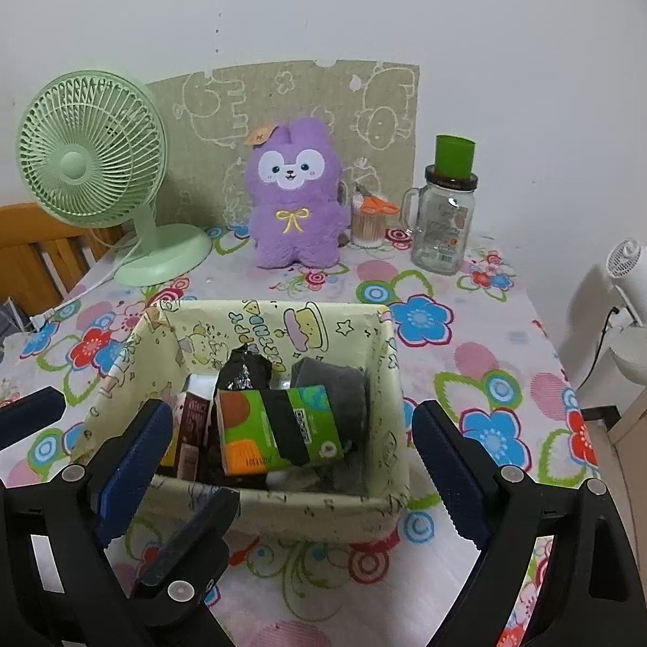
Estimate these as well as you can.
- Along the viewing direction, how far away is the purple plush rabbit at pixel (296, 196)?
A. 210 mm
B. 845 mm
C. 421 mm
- C. 421 mm
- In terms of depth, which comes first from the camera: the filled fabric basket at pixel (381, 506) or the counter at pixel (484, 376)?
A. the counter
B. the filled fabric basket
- B. the filled fabric basket
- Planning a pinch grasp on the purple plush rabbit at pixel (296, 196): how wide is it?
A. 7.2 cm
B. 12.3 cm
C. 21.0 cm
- B. 12.3 cm
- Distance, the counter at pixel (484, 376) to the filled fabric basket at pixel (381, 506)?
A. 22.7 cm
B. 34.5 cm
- A. 22.7 cm
